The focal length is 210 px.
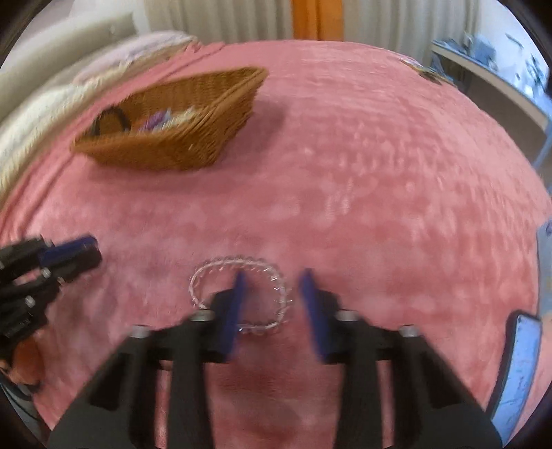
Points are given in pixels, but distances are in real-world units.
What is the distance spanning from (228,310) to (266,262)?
0.054m

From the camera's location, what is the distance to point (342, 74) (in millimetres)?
363

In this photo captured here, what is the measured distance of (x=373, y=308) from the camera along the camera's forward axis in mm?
108

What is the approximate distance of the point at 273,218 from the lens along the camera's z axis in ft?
0.503

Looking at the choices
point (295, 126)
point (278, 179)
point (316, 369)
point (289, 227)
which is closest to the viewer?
point (316, 369)

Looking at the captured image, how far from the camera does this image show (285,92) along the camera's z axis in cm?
29.4

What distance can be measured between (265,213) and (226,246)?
3.7 cm

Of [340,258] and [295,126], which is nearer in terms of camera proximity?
[340,258]

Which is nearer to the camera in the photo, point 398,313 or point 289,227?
point 398,313

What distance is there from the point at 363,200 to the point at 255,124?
158 millimetres

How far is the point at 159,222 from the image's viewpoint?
0.161 metres

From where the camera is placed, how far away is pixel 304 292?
0.374 ft

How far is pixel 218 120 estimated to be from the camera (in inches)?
6.53

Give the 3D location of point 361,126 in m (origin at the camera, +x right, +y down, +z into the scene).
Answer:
(0.102, -0.116, 0.220)

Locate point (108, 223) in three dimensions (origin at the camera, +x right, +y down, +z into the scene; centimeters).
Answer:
(-17.0, -0.1, 16.8)

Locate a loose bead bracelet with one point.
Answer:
(221, 264)

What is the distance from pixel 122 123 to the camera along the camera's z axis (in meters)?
0.234

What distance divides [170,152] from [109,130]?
0.241 m
